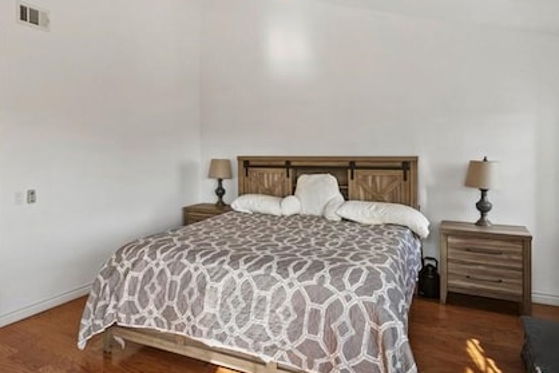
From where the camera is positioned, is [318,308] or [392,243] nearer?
[318,308]

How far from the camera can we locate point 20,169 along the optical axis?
3.03m

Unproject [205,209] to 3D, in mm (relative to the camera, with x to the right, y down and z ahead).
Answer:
(-976, 286, 4782)

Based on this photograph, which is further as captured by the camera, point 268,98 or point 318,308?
point 268,98

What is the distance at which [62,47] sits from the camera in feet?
10.7

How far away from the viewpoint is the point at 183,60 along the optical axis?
4.84 metres

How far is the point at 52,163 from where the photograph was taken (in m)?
3.28

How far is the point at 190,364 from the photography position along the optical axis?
2.54 metres

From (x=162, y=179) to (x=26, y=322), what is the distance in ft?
6.91

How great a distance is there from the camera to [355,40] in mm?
4245

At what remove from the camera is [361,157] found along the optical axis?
169 inches

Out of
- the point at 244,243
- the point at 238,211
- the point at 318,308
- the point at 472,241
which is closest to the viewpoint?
the point at 318,308

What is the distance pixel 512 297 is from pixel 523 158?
4.29ft

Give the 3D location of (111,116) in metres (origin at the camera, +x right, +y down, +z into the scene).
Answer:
(-1.82, -0.75, 3.86)

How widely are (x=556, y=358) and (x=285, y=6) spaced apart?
13.7 feet

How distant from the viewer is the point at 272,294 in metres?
2.19

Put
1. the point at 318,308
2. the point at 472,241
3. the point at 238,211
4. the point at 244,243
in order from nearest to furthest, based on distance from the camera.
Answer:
the point at 318,308, the point at 244,243, the point at 472,241, the point at 238,211

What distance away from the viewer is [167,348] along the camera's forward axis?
2.48 m

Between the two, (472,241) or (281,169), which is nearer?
(472,241)

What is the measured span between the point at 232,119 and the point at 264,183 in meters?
1.03

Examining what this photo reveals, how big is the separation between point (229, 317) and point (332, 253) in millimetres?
802

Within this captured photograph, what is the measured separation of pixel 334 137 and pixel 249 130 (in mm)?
1171

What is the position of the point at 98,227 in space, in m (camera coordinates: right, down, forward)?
(-1.90, 0.43, 3.79)
